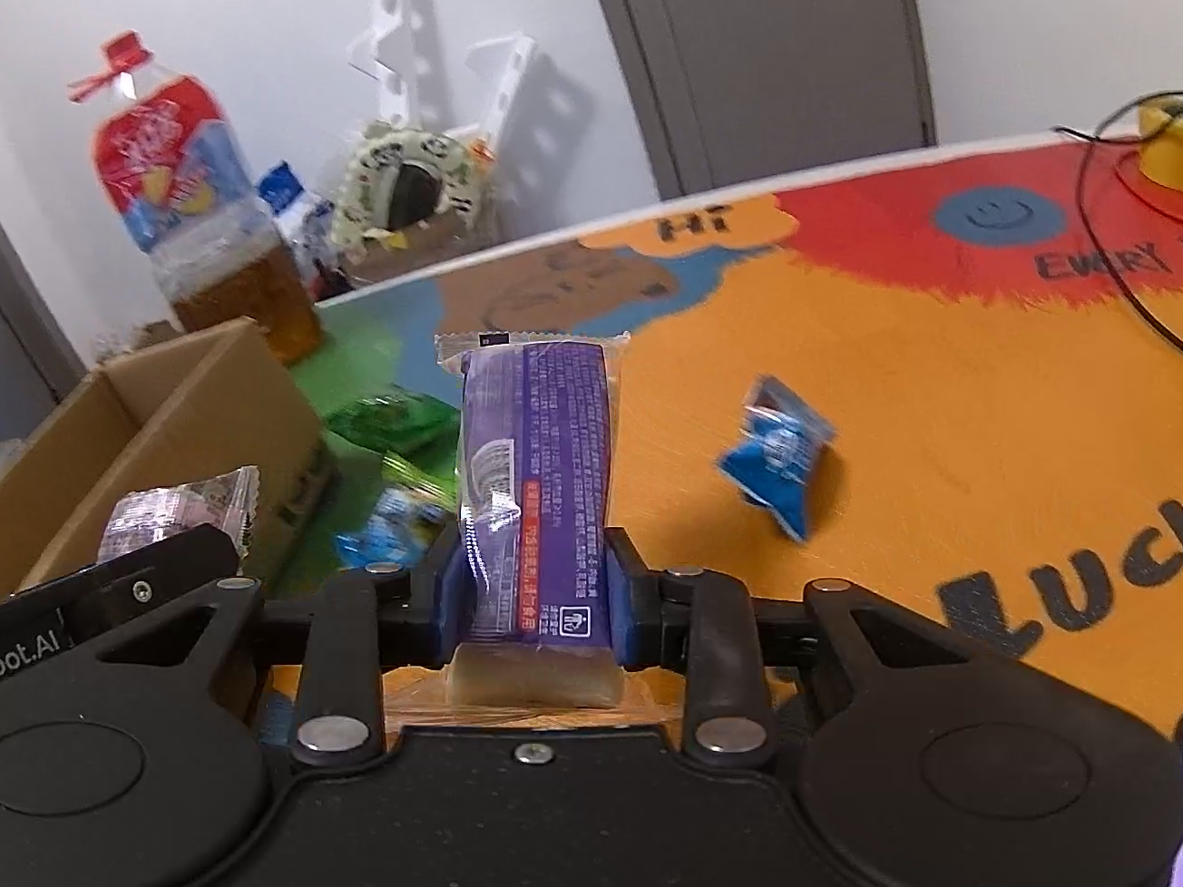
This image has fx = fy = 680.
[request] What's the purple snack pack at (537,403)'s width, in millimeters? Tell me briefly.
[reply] Something like 31 millimeters.
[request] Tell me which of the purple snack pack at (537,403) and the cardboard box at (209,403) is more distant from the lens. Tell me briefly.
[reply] Farther: the cardboard box
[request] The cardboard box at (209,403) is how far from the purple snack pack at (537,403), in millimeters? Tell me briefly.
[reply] Estimated: 185 millimeters.
